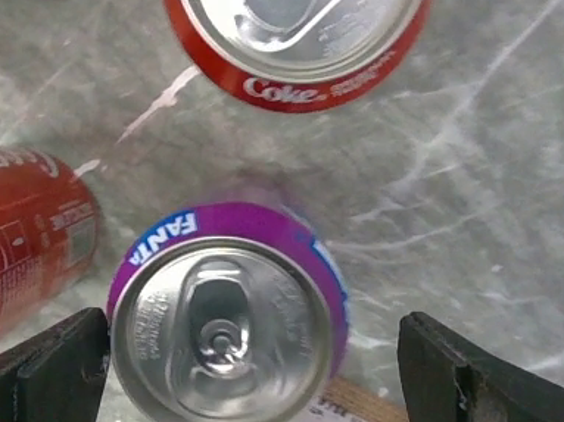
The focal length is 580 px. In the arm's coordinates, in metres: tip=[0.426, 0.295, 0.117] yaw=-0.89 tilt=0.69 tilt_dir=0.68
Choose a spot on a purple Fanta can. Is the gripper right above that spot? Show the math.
Purple Fanta can: pixel (224, 328)
Going straight down, the gripper lands at: (264, 315)
Error right in the picture ≈ -0.009 m
Error up in the picture ≈ 0.000 m
Picture right, in the arm's axes = (cos(yaw), sin(yaw)) = (cos(-0.89), sin(-0.89)) = (0.629, -0.777)
Picture up, in the arm's axes = (-sin(yaw), cos(yaw)) = (0.777, 0.629)
Move = error right × picture right + error up × picture up = -0.009 × (0.629, -0.777) + 0.000 × (0.777, 0.629) = (-0.006, 0.007) m
Goal = tip + move = (0.426, 0.295) + (-0.006, 0.007) = (0.420, 0.302) m
Distance to move = √((-0.006)² + 0.007²) = 0.009 m
Lined up (within 0.02 m)? 0.009 < 0.02, so yes
